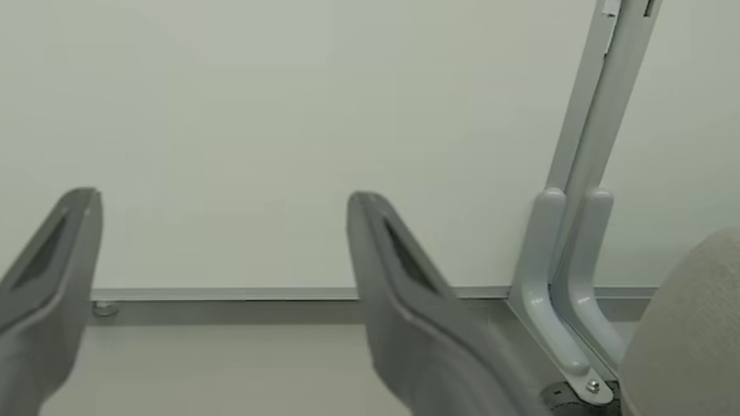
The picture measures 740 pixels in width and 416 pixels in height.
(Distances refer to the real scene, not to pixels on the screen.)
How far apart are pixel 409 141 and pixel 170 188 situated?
30.2 centimetres

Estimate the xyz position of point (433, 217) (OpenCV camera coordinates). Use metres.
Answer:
(0.080, 0.011, 0.867)

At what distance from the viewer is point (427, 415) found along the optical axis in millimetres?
84

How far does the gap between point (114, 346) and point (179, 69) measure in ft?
1.31

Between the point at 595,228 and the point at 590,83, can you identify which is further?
the point at 595,228

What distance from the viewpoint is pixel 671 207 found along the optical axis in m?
0.96

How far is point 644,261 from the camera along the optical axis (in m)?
1.00

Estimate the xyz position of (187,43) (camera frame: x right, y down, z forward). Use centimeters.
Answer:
(-19.9, -18.5, 66.3)

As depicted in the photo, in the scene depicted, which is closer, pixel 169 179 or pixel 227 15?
pixel 227 15

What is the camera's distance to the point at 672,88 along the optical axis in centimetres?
86.7

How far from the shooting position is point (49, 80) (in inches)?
24.97

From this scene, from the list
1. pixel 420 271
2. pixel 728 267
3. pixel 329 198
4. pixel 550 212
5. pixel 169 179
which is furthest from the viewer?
pixel 550 212

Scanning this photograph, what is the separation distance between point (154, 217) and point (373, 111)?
11.93 inches

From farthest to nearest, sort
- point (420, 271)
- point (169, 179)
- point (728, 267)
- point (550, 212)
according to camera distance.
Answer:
point (550, 212), point (169, 179), point (728, 267), point (420, 271)

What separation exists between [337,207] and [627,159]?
0.38 metres

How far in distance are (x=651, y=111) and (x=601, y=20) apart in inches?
5.79

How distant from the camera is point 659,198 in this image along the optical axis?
949 mm

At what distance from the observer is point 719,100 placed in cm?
89.5

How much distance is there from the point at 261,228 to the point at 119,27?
315 mm

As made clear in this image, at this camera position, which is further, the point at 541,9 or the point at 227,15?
the point at 541,9

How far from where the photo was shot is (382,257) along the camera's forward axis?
98 millimetres

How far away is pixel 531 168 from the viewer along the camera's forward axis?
87.1 cm

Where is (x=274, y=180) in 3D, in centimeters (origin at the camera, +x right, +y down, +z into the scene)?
(-11.7, -3.4, 77.6)
